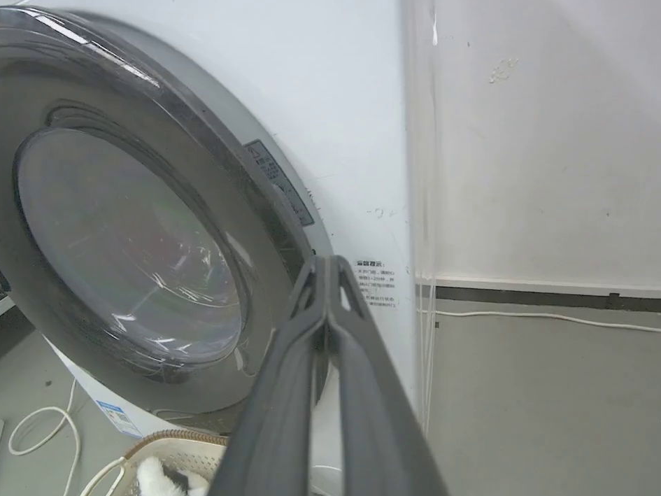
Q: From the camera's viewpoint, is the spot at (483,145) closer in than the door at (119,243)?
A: No.
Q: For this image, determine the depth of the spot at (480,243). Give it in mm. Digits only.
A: 814
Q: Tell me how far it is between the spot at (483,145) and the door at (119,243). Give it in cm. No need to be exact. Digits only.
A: 67
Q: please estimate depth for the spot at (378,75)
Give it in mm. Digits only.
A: 197
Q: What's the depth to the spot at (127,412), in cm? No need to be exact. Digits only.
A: 60
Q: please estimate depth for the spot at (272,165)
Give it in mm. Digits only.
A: 230
